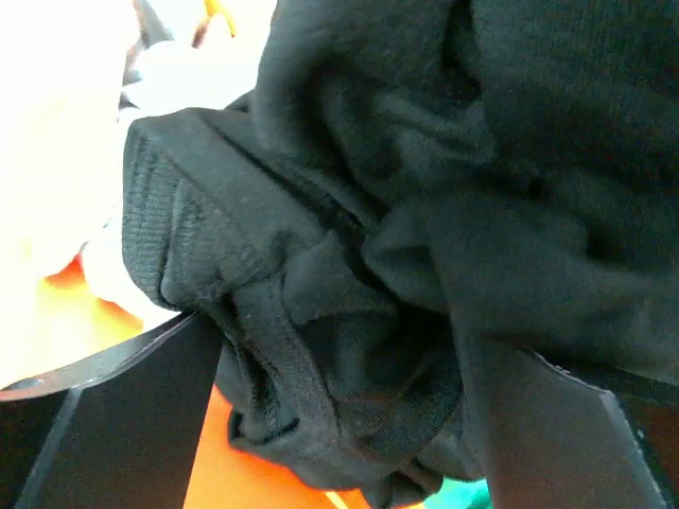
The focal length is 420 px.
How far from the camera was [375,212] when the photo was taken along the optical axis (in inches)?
3.85

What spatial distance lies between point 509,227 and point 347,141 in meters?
0.039

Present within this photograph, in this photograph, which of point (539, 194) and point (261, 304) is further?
point (261, 304)

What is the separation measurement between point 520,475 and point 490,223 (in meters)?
0.059

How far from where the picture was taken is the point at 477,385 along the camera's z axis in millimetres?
109

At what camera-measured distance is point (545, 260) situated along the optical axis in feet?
0.276

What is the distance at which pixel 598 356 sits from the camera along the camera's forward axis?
0.088m

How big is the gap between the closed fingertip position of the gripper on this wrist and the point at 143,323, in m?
0.124

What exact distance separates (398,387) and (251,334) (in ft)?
0.138

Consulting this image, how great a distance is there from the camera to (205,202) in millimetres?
97

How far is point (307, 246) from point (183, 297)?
0.126 ft

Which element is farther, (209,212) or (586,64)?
(209,212)

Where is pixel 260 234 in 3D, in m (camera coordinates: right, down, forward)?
(-0.019, -0.006, 0.098)

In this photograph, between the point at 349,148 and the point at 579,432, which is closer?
the point at 579,432

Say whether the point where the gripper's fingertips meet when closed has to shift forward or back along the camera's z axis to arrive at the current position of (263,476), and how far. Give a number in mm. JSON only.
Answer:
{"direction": "forward", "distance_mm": 42}

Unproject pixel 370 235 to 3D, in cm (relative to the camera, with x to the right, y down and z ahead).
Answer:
(0.7, -0.6, 9.9)

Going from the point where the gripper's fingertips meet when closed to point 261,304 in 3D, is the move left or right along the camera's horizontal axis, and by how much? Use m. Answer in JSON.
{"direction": "left", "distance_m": 0.019}

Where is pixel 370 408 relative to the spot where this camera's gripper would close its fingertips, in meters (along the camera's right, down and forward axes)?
(0.010, 0.024, -0.033)

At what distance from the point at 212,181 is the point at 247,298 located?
0.101 feet

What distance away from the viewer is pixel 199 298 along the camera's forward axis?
0.110 m

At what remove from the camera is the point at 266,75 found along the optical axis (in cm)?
8.4

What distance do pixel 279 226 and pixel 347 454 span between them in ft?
0.249

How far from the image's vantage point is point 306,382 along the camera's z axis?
0.371 ft

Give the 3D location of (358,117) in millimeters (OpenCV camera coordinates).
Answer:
(4, -31, 88)

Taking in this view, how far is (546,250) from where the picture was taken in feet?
0.277
